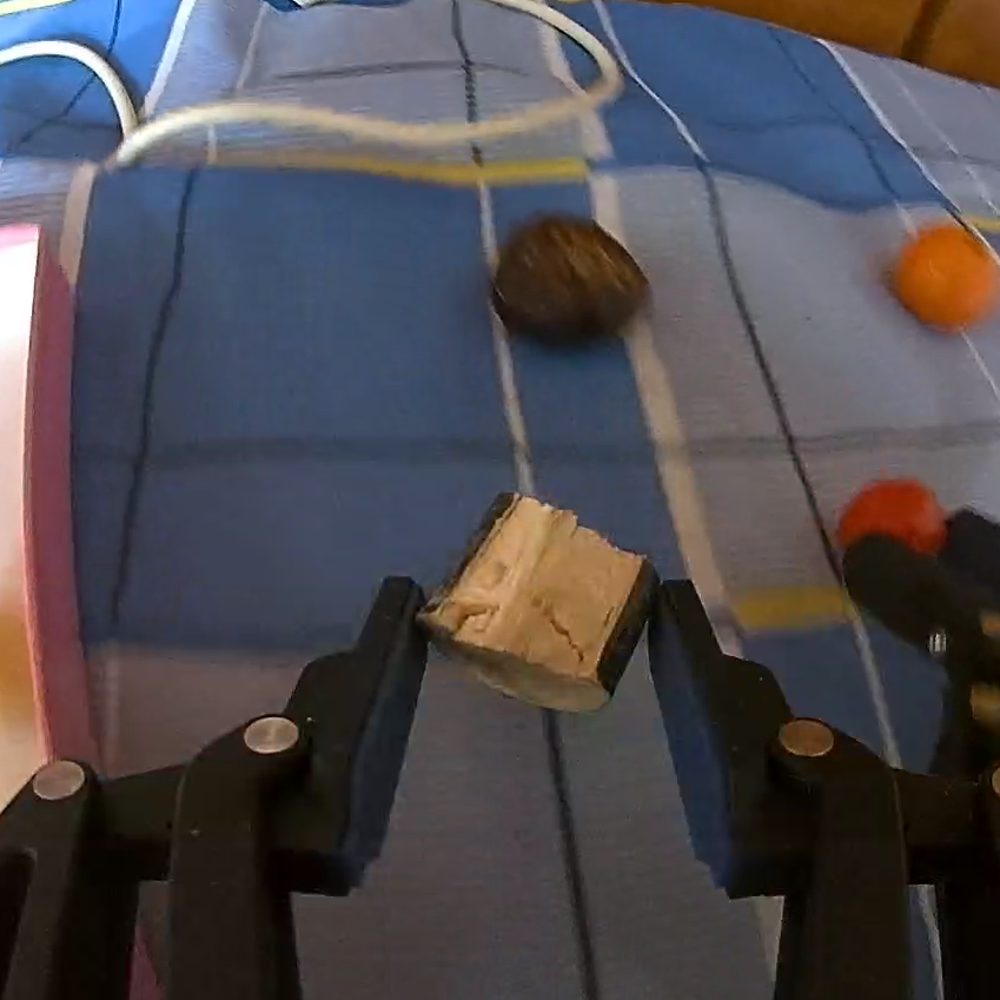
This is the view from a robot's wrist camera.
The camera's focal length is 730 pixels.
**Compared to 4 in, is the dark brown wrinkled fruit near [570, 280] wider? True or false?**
false

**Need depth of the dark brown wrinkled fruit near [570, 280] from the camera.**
I'd estimate 7.5 in.

